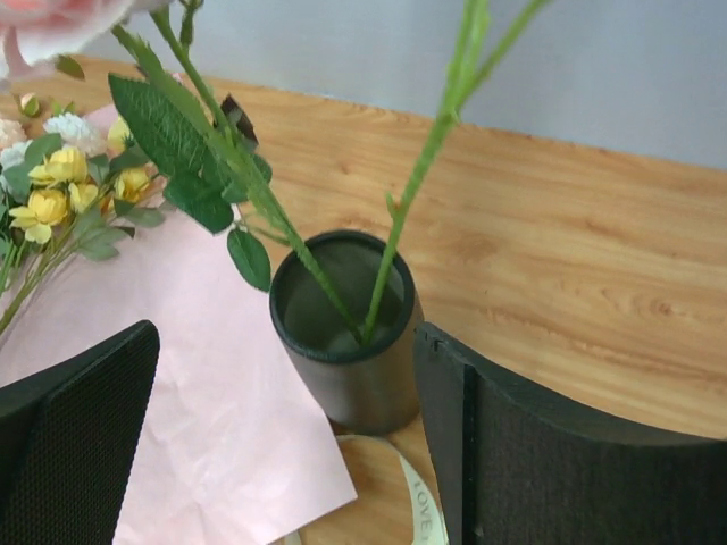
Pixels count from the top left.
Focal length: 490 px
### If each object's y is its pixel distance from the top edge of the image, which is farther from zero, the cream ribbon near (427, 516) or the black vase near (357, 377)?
the cream ribbon

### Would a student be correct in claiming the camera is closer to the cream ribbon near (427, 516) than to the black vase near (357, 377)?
no

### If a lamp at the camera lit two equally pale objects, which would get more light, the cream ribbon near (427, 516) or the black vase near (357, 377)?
the black vase

